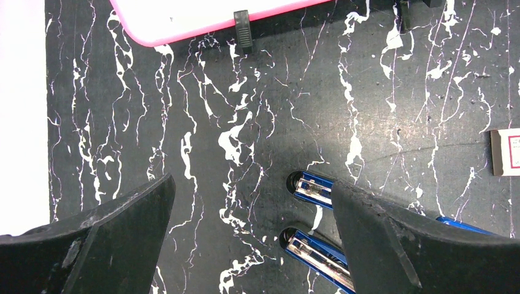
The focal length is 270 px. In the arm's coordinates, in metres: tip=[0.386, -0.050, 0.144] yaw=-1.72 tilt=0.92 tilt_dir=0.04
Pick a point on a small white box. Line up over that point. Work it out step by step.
Small white box: pixel (504, 137)
Where the gripper would land: (282, 169)
Error right in the picture ≈ 0.185 m
Error up in the picture ≈ 0.031 m
Picture right, in the arm's axes = (cos(yaw), sin(yaw)) = (cos(-1.72), sin(-1.72)) = (-0.149, -0.989)
Picture up, in the arm's axes = (-sin(yaw), cos(yaw)) = (0.989, -0.149)
Move = error right * picture right + error up * picture up = 0.185 * (-0.149, -0.989) + 0.031 * (0.989, -0.149) = (0.003, -0.188) m
Goal = tip + move = (0.386, -0.050) + (0.003, -0.188) = (0.389, -0.238) m
Distance to move = sqrt(0.003^2 + (-0.188)^2) = 0.188 m
Lined up to begin with (within 0.02 m)? 0.188 >= 0.02, so no
